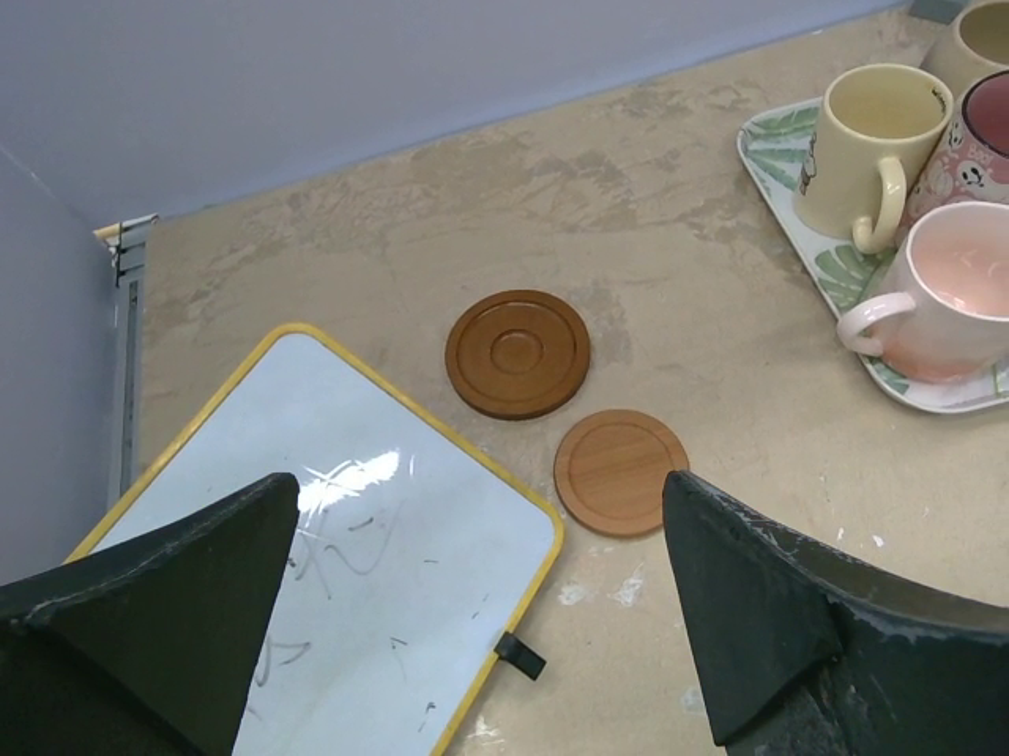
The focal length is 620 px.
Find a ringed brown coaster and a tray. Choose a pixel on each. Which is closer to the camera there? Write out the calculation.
Ringed brown coaster: pixel (516, 350), depth ≈ 46.7 cm
Tray: pixel (773, 140), depth ≈ 53.5 cm
Depths: 46.7 < 53.5
Closer to the camera: ringed brown coaster
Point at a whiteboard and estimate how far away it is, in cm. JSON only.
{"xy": [421, 558], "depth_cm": 34.4}
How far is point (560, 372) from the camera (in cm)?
45.1
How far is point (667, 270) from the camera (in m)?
0.49
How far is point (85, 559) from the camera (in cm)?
9.2
